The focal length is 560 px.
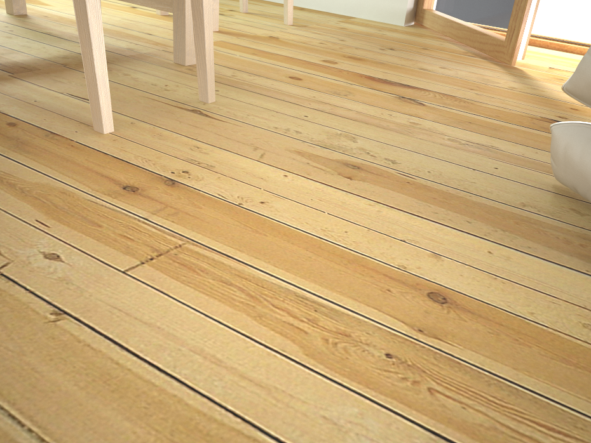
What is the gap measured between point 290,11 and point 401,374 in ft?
7.16

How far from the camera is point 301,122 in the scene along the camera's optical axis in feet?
4.33

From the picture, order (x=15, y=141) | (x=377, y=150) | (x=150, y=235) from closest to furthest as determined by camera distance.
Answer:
(x=150, y=235), (x=15, y=141), (x=377, y=150)

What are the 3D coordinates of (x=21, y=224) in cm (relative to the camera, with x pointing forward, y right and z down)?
(81, -39, 0)

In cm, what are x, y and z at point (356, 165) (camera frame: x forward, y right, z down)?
(112, 12, -11)

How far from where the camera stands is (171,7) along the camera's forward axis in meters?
1.67

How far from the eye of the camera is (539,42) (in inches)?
102

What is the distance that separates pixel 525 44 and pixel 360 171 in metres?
1.34

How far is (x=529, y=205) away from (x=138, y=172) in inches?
27.8

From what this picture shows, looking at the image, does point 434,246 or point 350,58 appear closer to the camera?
point 434,246

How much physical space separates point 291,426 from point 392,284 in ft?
0.92

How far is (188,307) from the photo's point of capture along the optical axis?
26.6 inches

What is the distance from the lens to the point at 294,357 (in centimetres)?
62

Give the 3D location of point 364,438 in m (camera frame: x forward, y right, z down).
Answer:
(0.53, 0.06, 0.20)

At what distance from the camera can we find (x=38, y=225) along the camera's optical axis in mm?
811

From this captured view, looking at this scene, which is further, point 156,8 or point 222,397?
point 156,8

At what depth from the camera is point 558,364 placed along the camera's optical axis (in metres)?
0.64

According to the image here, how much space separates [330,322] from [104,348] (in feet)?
0.83

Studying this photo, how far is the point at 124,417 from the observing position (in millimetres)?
527

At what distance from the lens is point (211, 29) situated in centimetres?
133

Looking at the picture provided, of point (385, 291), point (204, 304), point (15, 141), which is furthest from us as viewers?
point (15, 141)

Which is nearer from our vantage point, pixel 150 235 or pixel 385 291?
pixel 385 291

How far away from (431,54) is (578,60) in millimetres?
708
